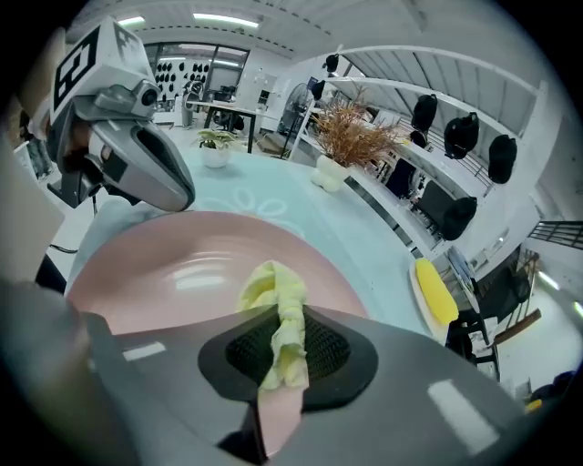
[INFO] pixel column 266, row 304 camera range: 108 millimeters
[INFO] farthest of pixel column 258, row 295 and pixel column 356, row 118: pixel column 356, row 118
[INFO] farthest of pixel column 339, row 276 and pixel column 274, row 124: pixel column 274, row 124
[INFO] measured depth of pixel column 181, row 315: 83 millimeters
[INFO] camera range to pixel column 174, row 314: 81 millimeters
